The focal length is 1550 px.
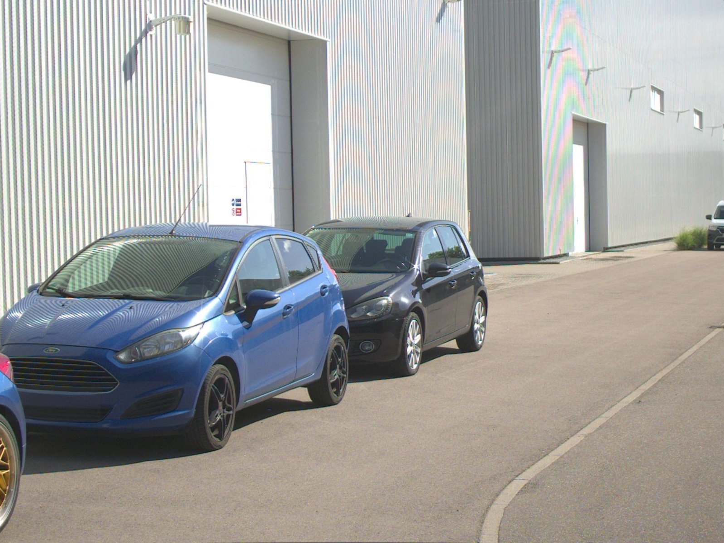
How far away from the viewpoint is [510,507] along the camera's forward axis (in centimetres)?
845

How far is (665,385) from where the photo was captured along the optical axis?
47.2ft

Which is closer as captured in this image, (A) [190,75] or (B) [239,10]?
(A) [190,75]

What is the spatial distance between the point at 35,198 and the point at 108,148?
1.84 meters

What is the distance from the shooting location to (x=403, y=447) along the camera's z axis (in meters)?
10.5

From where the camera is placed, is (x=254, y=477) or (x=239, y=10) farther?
(x=239, y=10)

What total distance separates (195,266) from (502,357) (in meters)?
4.78

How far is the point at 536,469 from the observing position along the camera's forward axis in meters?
9.69

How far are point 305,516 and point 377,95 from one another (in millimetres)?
20602

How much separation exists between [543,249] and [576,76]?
6.04 meters

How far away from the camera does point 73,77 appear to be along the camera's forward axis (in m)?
17.7

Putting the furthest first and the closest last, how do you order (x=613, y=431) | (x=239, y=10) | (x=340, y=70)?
(x=340, y=70), (x=239, y=10), (x=613, y=431)

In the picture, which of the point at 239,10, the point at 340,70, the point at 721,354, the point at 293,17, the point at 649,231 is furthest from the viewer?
the point at 649,231

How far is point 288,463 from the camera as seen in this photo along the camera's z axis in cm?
971

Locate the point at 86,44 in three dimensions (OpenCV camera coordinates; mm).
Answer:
(-3196, -2620, 17947)

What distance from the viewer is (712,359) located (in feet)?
54.5

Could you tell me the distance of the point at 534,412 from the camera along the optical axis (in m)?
12.3

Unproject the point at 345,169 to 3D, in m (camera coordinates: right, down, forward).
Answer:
(-0.29, -1.74, 26.48)

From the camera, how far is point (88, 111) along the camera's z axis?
18.0 meters

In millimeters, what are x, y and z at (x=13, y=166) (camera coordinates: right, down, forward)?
(-3710, -1112, 16431)

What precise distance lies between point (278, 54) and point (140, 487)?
17.1 metres

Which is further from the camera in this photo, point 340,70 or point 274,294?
point 340,70

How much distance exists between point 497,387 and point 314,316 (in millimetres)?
2905
